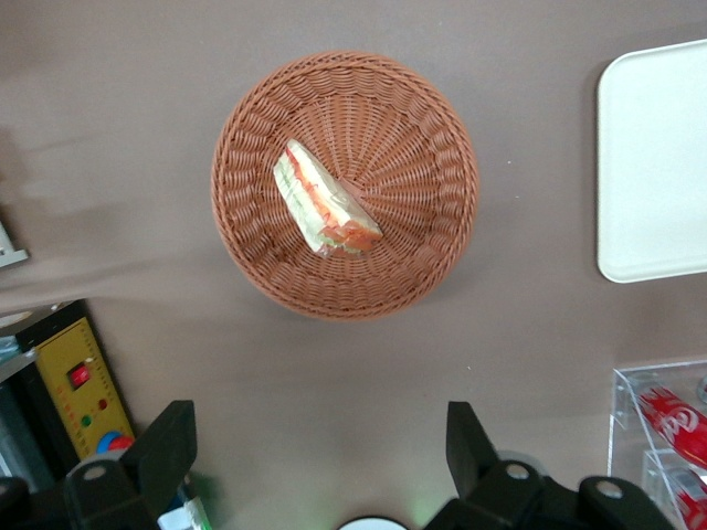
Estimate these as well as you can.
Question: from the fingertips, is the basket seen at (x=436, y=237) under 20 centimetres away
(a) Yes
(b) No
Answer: (b) No

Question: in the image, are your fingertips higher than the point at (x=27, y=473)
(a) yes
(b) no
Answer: (a) yes

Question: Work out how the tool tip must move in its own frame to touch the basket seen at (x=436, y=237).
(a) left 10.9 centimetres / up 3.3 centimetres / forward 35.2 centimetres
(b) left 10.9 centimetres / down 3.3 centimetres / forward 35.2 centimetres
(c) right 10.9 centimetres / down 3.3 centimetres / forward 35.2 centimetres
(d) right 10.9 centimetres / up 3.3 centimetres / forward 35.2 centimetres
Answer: (d) right 10.9 centimetres / up 3.3 centimetres / forward 35.2 centimetres

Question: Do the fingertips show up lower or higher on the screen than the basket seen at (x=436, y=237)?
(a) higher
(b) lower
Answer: (b) lower

